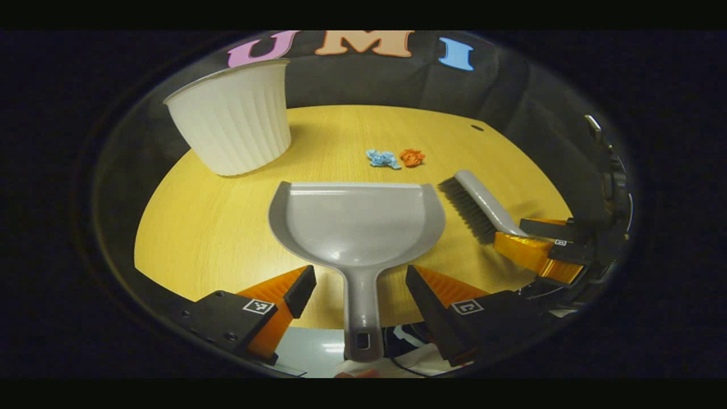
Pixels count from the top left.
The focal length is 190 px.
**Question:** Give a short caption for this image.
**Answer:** Tabletop sweeping setup

**Question:** how far is the blue paper scrap at (383, 158) from point (455, 208) in real life
Answer in meters.
**Answer:** ~0.183 m

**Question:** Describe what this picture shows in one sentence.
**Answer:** A fisheye view of a yellow wooden table with a white bin, a grey dustpan, a brush and two small crumpled scraps, one blue and one orange.

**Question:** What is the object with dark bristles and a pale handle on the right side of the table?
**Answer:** a hand brush

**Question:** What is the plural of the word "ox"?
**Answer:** The plural of "ox" is "oxen".

